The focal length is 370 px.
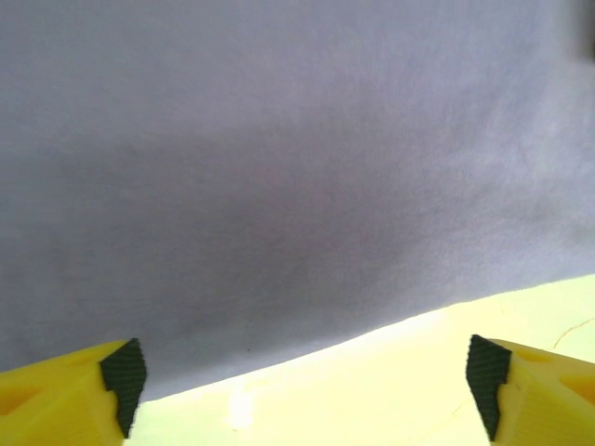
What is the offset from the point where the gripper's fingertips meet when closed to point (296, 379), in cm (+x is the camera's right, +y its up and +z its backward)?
(-0.2, -3.2, -6.2)

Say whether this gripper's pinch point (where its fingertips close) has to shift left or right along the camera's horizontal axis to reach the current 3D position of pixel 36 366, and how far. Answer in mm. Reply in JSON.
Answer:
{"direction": "left", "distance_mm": 57}

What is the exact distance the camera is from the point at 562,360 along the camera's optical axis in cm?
7.6

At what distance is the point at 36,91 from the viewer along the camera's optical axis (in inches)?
4.96

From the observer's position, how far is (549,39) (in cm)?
18.0

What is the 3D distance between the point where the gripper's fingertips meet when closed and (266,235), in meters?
0.064

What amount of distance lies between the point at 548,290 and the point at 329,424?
0.430 feet

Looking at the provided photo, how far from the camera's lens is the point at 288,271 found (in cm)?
15.1

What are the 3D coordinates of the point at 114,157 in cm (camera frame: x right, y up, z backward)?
(-6.7, 2.4, -13.3)

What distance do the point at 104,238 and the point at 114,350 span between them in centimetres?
6.2

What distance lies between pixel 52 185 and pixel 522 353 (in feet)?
0.495

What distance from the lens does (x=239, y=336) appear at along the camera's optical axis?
0.148 metres

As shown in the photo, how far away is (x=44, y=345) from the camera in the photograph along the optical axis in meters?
0.130

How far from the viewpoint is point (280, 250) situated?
0.150 metres

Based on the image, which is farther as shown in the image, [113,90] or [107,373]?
[113,90]

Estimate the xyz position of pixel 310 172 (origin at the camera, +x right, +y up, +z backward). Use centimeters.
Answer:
(0.5, 2.1, -15.2)

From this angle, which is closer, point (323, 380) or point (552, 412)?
point (552, 412)

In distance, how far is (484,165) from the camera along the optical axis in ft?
0.570

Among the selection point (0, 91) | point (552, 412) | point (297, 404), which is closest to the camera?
point (552, 412)

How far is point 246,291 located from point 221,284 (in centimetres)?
1.0

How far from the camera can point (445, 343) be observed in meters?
0.174

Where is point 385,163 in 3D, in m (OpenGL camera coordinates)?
(0.038, 0.026, -0.161)

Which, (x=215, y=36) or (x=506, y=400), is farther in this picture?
(x=215, y=36)

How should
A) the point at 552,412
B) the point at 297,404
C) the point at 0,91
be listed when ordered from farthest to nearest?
the point at 297,404 → the point at 0,91 → the point at 552,412

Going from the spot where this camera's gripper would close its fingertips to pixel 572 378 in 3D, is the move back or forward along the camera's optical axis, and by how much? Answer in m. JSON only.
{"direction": "back", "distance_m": 0.024}

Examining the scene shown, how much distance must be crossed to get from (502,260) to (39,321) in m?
0.200

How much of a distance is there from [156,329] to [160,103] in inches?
3.37
